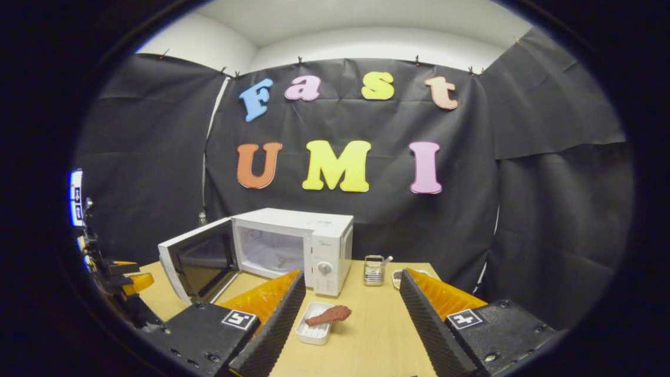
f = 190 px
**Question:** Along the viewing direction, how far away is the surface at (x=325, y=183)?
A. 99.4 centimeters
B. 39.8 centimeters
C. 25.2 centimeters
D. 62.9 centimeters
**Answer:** A

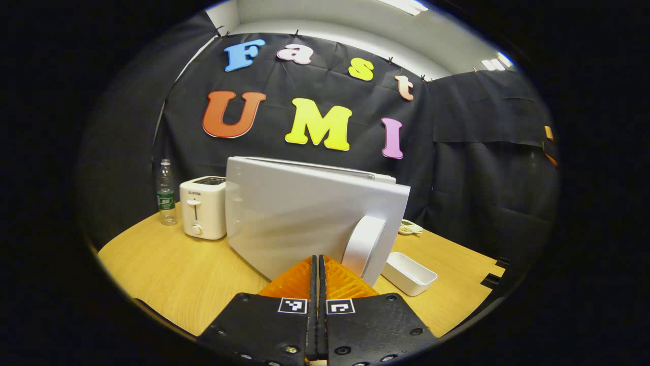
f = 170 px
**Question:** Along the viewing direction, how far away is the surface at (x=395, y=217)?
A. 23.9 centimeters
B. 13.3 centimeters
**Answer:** B

